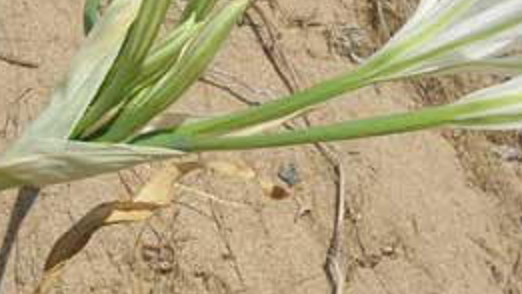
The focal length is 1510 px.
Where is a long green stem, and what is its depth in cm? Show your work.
Position in the image: (305, 133)
Opposite edges: (137, 145), (453, 117)
Apparent size = √((453 - 137)² + (145 - 117)²) = 317 px
True size ≈ 7.5 cm
Depth = focal length × true size / apparent size = 1510 × 7.5 / 317 = 35.7 cm
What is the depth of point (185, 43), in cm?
37.3
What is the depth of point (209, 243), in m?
0.497
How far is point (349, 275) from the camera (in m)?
0.511
